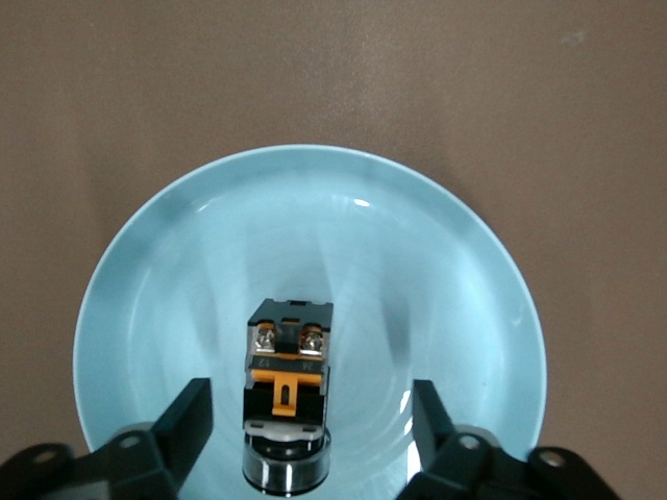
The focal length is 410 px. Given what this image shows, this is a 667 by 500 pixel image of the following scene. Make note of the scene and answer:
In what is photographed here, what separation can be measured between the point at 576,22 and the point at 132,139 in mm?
186

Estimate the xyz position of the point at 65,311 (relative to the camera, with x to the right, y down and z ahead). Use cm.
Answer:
(-12.1, 2.6, 17.9)

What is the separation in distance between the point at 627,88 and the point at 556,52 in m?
0.032

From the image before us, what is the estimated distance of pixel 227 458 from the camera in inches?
6.99

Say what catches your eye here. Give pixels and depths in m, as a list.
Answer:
- orange switch (289, 359): 0.142 m
- blue plate (314, 230): 0.166 m

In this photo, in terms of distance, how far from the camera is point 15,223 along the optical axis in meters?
0.175

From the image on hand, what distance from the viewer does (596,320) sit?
0.561ft

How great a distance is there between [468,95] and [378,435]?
14.7cm

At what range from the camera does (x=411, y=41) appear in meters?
0.160

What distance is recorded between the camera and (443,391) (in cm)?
17.0

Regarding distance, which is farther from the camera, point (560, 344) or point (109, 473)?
point (560, 344)

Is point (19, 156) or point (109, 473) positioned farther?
point (19, 156)

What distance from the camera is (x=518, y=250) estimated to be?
0.554 feet

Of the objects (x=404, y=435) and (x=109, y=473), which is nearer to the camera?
(x=109, y=473)

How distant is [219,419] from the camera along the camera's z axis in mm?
176

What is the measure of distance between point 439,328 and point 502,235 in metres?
0.047

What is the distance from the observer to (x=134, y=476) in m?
0.089

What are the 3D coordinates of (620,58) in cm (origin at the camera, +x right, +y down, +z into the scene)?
(11.2, -7.7, 15.8)
